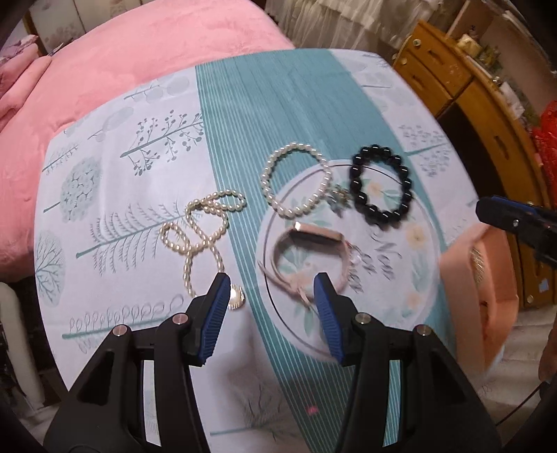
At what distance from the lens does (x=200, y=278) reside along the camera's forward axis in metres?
0.170

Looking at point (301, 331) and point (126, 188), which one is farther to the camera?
point (126, 188)

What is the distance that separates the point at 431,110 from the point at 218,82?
2.888 feet

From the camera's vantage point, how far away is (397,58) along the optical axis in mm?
653

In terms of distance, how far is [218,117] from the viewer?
219 millimetres

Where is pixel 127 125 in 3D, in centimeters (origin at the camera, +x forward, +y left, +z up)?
(21.1, 18.9, 12.2)

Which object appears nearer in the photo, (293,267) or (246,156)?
(293,267)

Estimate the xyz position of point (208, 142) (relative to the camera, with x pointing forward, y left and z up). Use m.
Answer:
(0.208, 0.068, 0.081)

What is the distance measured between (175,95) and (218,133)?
0.102 metres

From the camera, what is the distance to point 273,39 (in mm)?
477

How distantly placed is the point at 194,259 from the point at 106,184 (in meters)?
0.143

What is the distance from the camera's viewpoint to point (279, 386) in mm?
146

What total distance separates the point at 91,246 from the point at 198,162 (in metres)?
0.150

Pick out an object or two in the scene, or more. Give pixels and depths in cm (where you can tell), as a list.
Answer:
- pearl necklace (200,232)
- pearl bracelet (295,185)
- pink tray (476,279)
- black bead bracelet (381,188)
- tablecloth (244,105): 22.7 cm
- pink watch (307,256): 18.2 cm

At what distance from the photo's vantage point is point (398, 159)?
210mm

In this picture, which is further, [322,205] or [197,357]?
[322,205]

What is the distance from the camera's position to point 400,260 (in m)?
0.188

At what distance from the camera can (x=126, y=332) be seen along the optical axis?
2.43 inches
